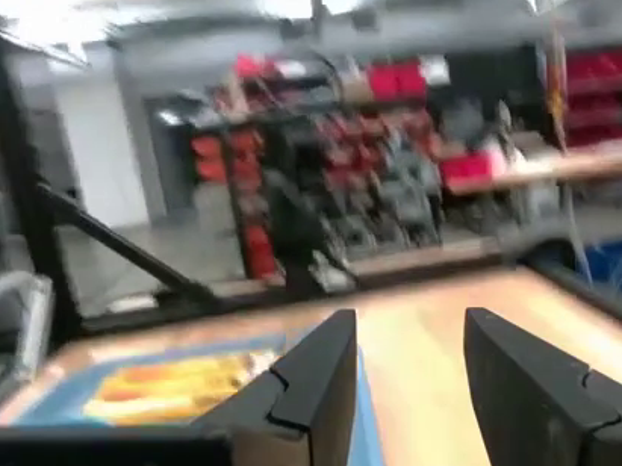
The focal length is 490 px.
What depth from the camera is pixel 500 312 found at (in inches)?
24.76

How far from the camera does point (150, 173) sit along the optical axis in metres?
4.63

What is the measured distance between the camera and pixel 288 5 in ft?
13.98

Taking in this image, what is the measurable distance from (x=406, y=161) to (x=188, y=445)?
2288 mm

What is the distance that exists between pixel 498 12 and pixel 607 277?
8.640 ft

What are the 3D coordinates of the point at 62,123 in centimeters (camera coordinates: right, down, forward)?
(-219.3, -97.5, 460.4)

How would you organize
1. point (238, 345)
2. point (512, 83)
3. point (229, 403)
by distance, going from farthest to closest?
1. point (512, 83)
2. point (238, 345)
3. point (229, 403)

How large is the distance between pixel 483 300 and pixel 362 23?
400.7cm

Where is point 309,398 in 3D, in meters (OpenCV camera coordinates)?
(0.000, 0.022, 0.065)

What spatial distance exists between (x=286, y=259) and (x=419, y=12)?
398.9 centimetres

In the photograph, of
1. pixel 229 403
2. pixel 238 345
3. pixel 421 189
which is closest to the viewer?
pixel 229 403

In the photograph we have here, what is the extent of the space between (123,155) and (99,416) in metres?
4.47

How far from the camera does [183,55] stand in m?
4.42

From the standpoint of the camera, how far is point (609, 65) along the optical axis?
3557 millimetres

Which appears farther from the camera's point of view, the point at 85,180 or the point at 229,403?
the point at 85,180

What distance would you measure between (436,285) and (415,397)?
0.34 meters

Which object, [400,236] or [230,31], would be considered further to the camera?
[230,31]

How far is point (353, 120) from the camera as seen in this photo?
2250mm

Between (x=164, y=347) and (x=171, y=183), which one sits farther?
(x=171, y=183)

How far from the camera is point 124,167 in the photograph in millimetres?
4669

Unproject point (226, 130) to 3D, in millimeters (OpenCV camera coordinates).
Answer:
(-430, -527, 2601)

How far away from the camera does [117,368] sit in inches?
25.13

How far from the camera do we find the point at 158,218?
4700 mm
